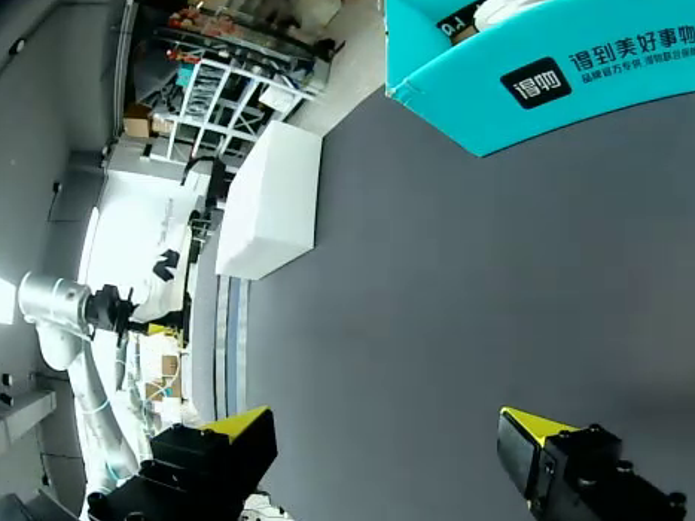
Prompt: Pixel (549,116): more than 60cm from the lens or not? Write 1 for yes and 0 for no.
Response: 0

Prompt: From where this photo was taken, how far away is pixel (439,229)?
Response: 39.6cm

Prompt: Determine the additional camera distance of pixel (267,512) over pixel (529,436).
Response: 255.5cm

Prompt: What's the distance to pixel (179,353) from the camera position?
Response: 384.0cm

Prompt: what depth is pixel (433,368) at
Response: 35.9cm

